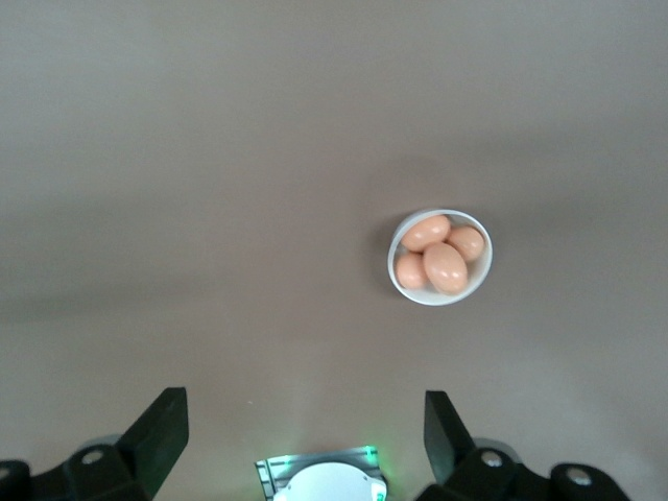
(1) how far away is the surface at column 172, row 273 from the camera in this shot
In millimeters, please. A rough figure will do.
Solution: 505 millimetres.
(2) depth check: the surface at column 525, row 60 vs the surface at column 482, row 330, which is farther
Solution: The surface at column 482, row 330.
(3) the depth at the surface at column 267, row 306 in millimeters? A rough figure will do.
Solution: 528 millimetres.
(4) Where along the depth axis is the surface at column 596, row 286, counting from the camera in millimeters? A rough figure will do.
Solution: 537 millimetres.
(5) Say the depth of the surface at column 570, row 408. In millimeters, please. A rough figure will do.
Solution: 624 millimetres.
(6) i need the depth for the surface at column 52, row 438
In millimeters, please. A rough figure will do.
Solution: 604 millimetres.
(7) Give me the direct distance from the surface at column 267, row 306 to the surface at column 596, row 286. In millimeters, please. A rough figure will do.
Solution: 439 millimetres.
